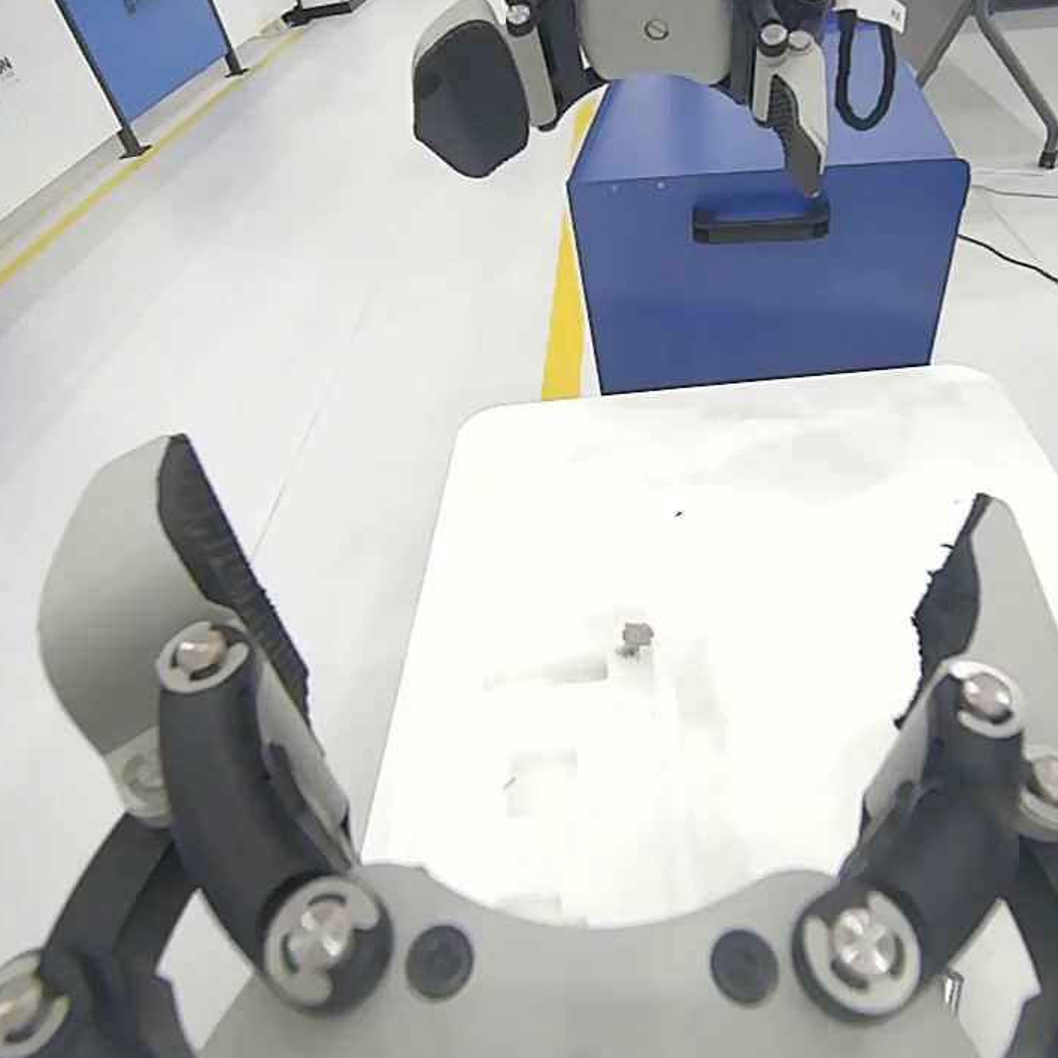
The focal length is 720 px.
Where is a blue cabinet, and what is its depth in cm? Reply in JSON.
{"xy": [764, 260], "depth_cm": 76.7}
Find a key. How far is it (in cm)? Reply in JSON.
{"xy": [633, 636], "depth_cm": 54.8}
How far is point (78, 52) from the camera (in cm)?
342.1
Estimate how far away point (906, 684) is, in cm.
53.3
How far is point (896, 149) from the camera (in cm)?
71.3
